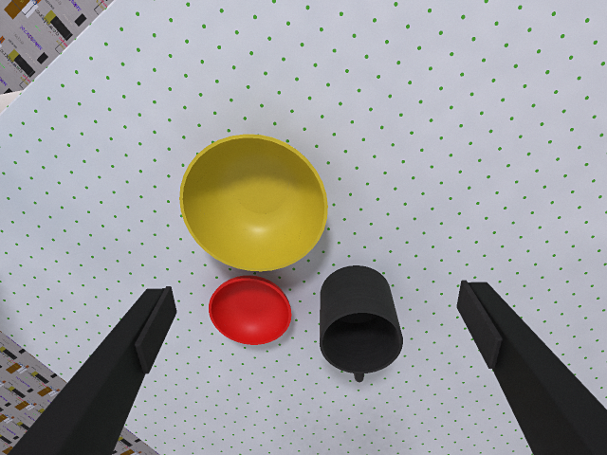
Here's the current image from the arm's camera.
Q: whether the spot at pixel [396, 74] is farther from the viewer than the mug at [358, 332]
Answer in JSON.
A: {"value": false}
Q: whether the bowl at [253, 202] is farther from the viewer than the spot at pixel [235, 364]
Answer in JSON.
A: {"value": false}
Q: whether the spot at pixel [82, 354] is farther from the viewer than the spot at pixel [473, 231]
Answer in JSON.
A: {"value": true}
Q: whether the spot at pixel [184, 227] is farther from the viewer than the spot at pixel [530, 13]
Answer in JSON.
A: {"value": true}
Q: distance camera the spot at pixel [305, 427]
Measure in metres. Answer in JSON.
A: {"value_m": 0.554}
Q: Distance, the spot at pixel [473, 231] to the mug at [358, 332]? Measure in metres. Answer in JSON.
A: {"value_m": 0.166}
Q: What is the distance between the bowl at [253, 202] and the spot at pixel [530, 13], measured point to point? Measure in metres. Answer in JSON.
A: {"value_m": 0.288}
